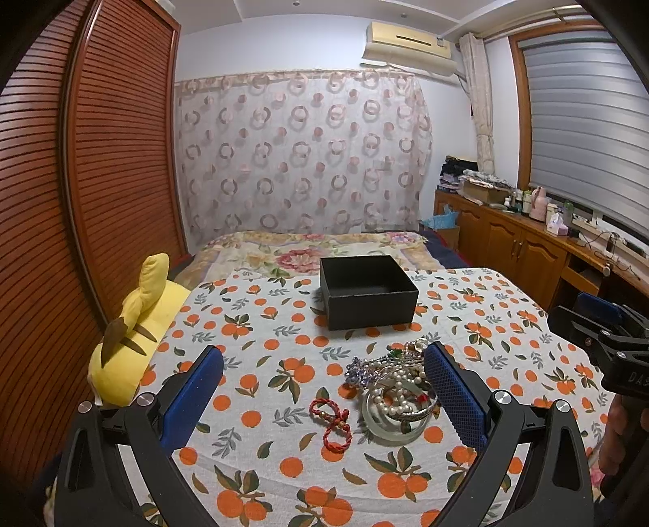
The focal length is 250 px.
Pixel (459, 106) — depth?
1.80 m

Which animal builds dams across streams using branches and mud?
The beaver

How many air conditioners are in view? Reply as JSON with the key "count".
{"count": 1}

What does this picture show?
A bedroom seen from a gripper's camera, with an open black box and a pile of beaded jewelry on a fruit-patterned cloth in front of a bed.

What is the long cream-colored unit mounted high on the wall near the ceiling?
It is an air conditioner.

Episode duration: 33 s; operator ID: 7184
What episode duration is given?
33 s

What's the depth of the orange-print cloth at (260, 349) in this frame?
0.31 m

